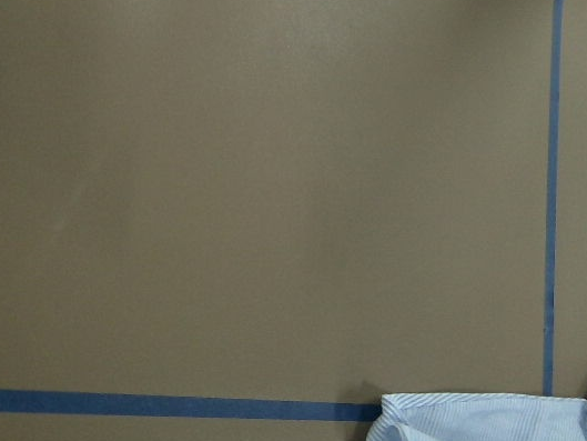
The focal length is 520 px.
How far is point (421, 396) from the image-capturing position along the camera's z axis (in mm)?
316

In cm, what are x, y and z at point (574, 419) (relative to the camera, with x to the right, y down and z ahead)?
(19.6, 13.9, 36.8)

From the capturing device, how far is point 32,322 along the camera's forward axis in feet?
0.762

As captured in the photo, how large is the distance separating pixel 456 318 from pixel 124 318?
0.208 metres

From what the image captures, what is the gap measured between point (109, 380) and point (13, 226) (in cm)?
8.5

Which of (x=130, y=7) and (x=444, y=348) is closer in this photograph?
(x=130, y=7)

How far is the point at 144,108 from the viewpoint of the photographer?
0.264 m

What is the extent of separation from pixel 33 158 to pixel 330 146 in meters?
0.162

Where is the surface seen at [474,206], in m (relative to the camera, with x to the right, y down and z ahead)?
(0.123, -0.010, 0.355)

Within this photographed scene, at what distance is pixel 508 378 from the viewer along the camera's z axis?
1.154ft

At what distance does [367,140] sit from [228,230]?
108mm

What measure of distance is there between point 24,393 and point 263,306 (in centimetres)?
12.1

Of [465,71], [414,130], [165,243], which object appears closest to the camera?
[165,243]

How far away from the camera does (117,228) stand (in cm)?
25.2

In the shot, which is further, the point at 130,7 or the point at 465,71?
the point at 465,71

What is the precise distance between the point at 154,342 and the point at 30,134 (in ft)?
0.381

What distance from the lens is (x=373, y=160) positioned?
0.323 m

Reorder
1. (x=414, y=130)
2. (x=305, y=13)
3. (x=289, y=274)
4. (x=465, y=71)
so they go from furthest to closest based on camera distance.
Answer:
(x=465, y=71)
(x=414, y=130)
(x=305, y=13)
(x=289, y=274)

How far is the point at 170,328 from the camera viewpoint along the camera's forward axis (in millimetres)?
259

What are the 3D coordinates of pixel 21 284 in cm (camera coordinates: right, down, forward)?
(-12.4, 2.9, 23.2)

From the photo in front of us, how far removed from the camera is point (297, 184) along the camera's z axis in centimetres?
29.8

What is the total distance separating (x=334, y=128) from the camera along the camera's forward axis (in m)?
0.313

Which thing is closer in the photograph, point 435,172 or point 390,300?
point 390,300
